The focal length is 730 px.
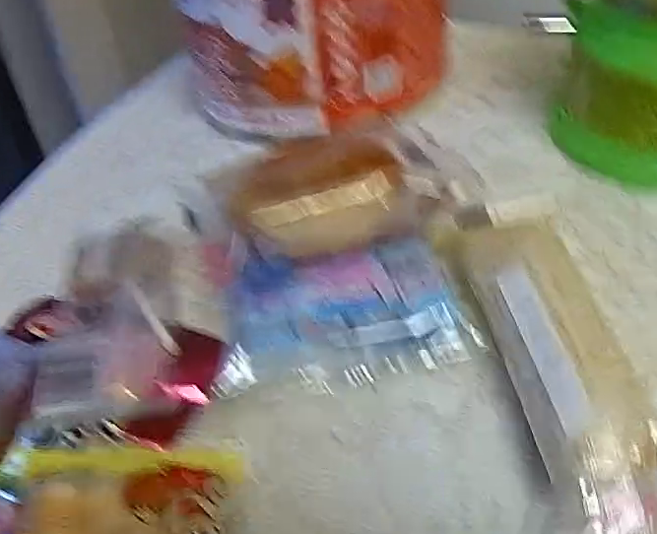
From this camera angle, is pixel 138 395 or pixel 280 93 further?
pixel 280 93

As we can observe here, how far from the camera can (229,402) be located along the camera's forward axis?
21.8 cm

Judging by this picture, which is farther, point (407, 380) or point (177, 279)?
point (177, 279)

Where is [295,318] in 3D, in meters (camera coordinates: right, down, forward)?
(-0.010, 0.015, 0.218)

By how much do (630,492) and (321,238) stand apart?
0.12 meters

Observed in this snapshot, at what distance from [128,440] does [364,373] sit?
7.2cm

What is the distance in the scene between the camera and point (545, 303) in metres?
0.20

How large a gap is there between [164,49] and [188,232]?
0.887 feet

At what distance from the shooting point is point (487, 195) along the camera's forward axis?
26.7 centimetres

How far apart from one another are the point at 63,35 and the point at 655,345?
15.25 inches

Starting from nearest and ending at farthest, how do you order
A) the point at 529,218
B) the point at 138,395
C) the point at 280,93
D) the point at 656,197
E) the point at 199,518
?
the point at 199,518 < the point at 138,395 < the point at 529,218 < the point at 656,197 < the point at 280,93

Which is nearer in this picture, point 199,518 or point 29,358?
point 199,518

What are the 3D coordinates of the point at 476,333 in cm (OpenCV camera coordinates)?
(4.4, 2.0, 21.7)

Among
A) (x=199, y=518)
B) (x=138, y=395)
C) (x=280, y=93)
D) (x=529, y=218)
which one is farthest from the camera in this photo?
(x=280, y=93)

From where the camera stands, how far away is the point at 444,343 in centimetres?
21.9

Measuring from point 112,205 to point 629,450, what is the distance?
22.7 centimetres

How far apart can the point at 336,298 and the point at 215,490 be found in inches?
2.76

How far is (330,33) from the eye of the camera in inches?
10.79

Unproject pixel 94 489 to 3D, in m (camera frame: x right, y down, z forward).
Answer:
(-0.064, 0.055, 0.182)

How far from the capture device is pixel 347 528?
0.18 metres

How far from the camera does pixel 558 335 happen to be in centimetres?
18.7

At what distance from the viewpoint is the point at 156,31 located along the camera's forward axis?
1.574 ft

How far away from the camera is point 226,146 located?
12.54 inches
